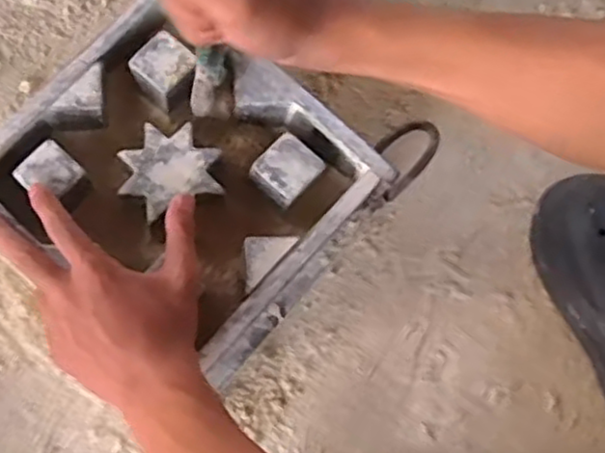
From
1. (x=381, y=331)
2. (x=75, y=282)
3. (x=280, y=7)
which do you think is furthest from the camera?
(x=381, y=331)

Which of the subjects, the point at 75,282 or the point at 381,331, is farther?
the point at 381,331

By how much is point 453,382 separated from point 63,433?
1.074ft

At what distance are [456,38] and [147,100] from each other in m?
0.278

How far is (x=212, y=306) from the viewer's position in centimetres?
52.9

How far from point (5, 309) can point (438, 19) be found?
0.427 m

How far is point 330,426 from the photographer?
1.984 ft

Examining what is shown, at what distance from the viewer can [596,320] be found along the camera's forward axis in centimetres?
60.6

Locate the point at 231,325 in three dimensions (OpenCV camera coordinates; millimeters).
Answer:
(-49, 67, 481)

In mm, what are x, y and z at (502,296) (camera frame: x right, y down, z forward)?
(169, 60, 650)

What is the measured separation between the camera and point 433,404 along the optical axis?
61.8cm

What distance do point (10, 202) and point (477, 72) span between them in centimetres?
33.0

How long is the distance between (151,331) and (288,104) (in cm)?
19.8

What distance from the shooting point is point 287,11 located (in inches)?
13.39

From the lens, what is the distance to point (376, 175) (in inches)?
20.48

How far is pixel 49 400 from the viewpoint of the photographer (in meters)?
0.575

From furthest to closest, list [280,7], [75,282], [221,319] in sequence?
[221,319]
[75,282]
[280,7]

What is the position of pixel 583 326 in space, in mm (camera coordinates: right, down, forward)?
(223, 80, 622)

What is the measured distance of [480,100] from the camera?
1.246 ft

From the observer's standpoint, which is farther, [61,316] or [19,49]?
[19,49]

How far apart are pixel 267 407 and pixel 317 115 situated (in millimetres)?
248

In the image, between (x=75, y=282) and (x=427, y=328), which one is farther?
(x=427, y=328)

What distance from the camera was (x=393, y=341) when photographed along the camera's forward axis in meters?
0.628
